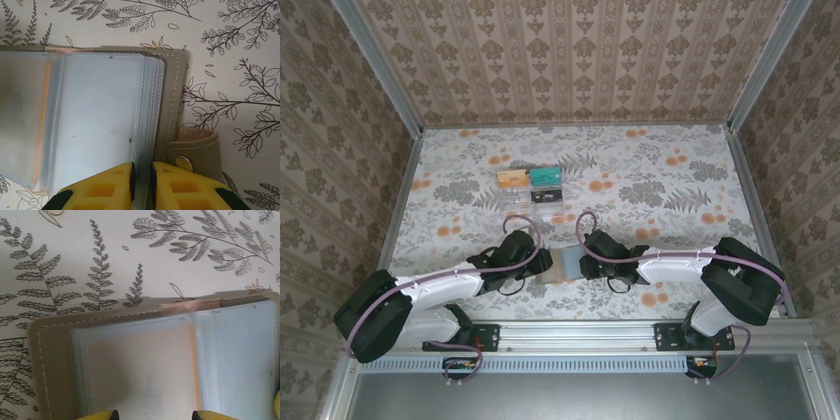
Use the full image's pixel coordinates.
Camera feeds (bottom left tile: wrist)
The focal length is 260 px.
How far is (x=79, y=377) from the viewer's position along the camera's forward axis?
0.331 feet

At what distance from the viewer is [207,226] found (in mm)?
147

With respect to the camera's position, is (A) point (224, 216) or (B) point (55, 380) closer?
(B) point (55, 380)

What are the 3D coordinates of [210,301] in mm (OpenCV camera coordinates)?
(39, -8, 144)

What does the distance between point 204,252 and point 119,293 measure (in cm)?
5.8

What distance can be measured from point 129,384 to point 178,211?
9.1cm

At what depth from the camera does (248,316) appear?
14.7cm

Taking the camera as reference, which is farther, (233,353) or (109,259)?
(233,353)

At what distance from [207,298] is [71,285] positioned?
7.7 cm

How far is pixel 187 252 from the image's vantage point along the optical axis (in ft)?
0.457

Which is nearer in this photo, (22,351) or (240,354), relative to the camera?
(22,351)

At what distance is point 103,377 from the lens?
0.104 meters

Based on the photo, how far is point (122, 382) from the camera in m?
0.108

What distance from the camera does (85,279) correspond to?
0.111 m

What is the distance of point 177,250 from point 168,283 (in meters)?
0.019

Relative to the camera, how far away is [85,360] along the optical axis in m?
0.101

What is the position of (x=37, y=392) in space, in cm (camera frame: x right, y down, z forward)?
(-3.9, 3.0, 9.9)

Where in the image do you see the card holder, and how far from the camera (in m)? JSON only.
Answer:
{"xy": [54, 367], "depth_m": 0.101}
